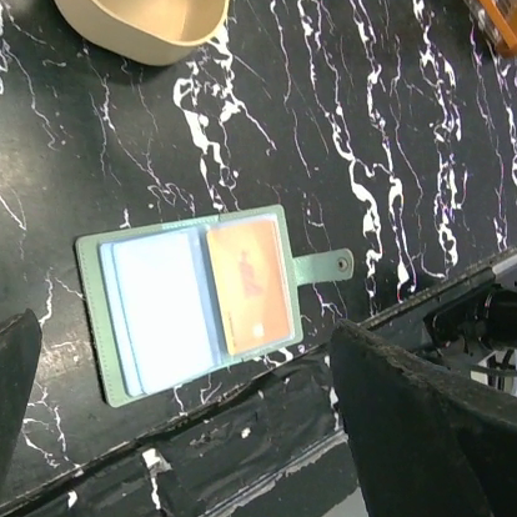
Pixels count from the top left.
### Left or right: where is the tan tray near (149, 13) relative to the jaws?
Left.

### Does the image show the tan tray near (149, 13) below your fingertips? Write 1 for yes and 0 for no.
0.

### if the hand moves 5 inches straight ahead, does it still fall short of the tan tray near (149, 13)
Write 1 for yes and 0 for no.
1

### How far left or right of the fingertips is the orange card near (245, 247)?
Right: 1.6 inches.

